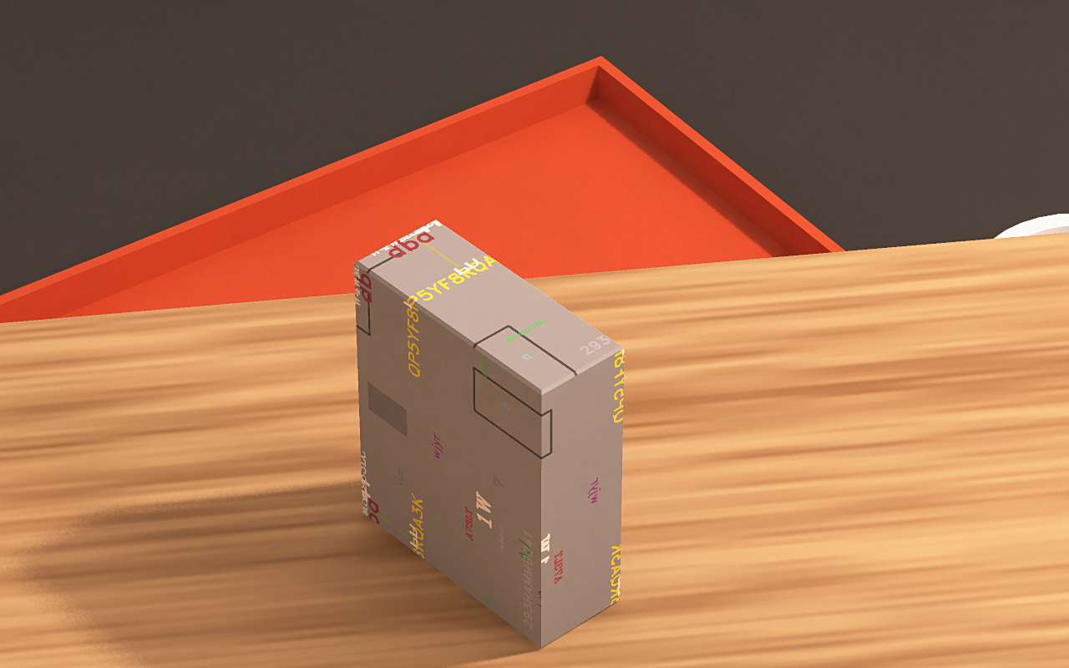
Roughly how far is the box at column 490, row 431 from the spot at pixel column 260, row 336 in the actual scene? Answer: Best guess: 0.5 ft.
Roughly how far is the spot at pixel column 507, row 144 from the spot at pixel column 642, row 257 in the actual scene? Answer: Best guess: 0.3 ft.
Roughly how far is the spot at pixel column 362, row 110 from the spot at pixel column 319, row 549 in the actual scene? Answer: Best guess: 2.0 ft.
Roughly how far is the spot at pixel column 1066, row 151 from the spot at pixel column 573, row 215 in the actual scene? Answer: Best guess: 0.7 ft.
